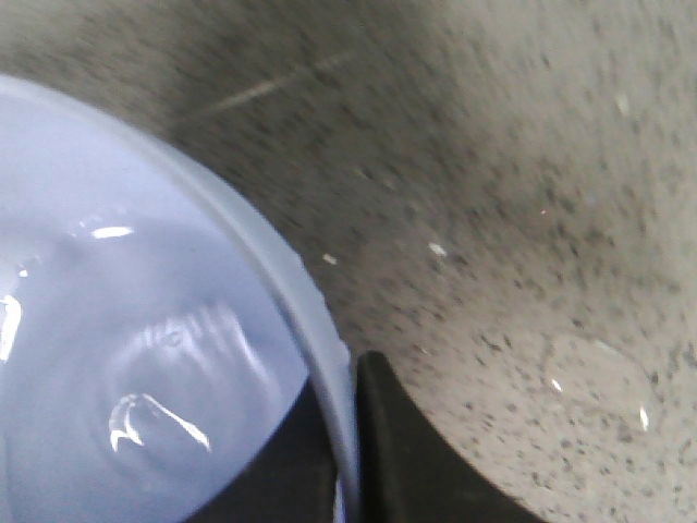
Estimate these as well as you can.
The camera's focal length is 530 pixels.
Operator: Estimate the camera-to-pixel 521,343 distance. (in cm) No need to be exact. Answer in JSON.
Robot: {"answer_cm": 15}
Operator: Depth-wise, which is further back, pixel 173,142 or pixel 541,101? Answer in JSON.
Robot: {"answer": "pixel 173,142"}
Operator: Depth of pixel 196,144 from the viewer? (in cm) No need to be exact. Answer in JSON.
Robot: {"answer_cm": 19}
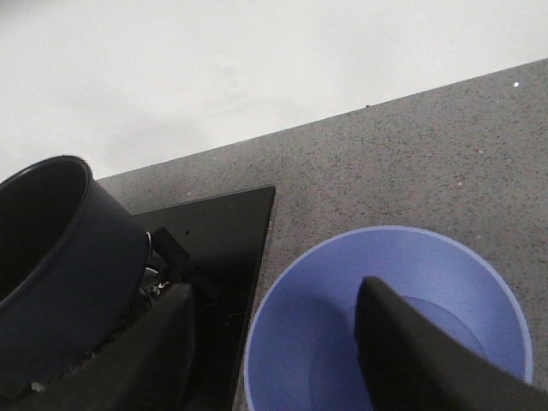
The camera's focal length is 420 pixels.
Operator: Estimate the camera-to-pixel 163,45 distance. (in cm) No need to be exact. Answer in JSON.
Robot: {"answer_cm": 47}
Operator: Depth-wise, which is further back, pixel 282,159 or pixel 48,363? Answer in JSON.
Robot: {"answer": "pixel 282,159"}
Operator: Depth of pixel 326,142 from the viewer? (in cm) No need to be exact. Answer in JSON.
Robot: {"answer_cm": 48}
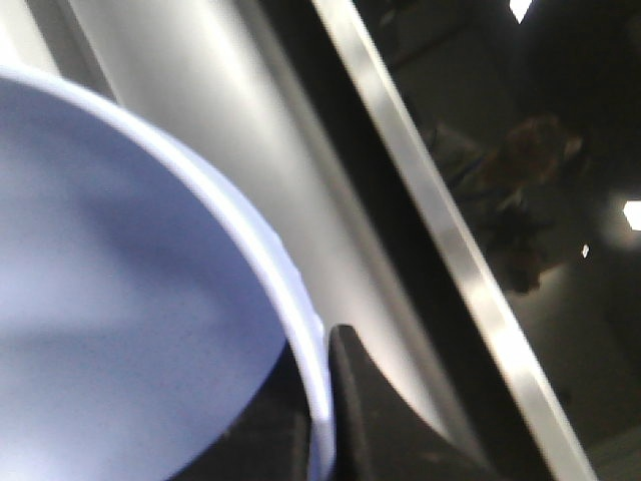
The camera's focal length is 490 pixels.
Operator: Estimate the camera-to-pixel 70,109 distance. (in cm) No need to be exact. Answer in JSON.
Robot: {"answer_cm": 11}
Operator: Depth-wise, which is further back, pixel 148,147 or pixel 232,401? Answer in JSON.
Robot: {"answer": "pixel 232,401"}
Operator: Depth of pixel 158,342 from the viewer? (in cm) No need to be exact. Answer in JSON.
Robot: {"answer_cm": 15}
